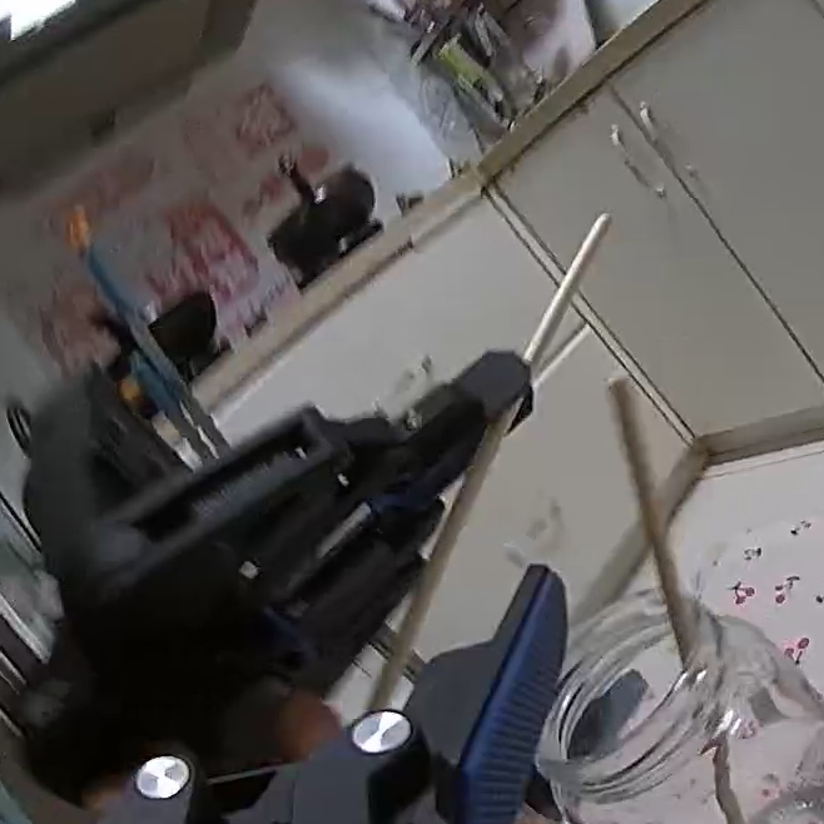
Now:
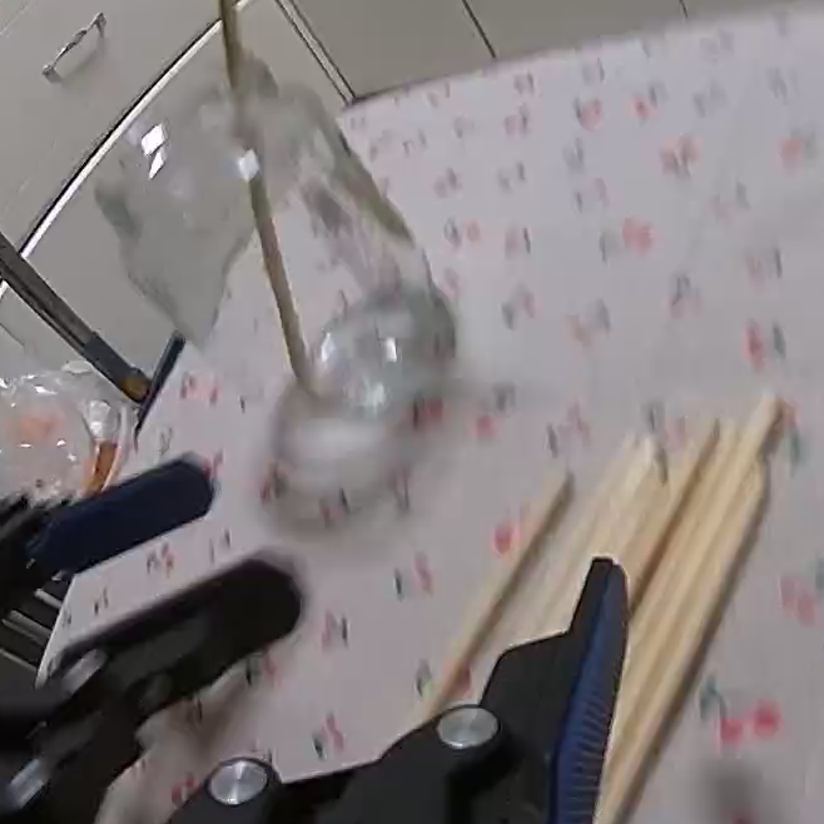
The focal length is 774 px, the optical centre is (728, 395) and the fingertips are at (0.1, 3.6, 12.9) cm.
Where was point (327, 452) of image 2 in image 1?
out of view
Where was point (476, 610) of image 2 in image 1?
out of view
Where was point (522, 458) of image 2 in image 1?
out of view
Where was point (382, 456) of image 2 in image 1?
out of view
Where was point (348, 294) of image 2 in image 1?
[780, 777]
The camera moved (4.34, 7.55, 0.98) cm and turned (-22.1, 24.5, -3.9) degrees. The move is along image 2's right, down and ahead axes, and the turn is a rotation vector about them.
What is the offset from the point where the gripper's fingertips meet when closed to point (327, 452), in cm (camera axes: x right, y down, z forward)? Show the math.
In image 1: out of view, so can't triangulate
Estimated depth ≈ 24.1 cm
Right of the camera ≈ -13.8 cm
Down from the camera ≈ 2.0 cm
Offset = (right, down, depth) − fingertips = (-13.8, 2.0, 24.1) − (0.1, 3.6, 12.9) = (-13.9, -1.6, 11.2) cm
Is that point where the fingertips would close? no
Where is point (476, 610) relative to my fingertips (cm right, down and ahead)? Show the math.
In image 1: out of view, so can't triangulate
Estimated depth ≈ 19.0 cm
Right of the camera ≈ -6.6 cm
Down from the camera ≈ 5.6 cm
Offset = (right, down, depth) − fingertips = (-6.6, 5.6, 19.0) − (0.1, 3.6, 12.9) = (-6.7, 2.0, 6.1) cm
Is that point where the fingertips would close? no
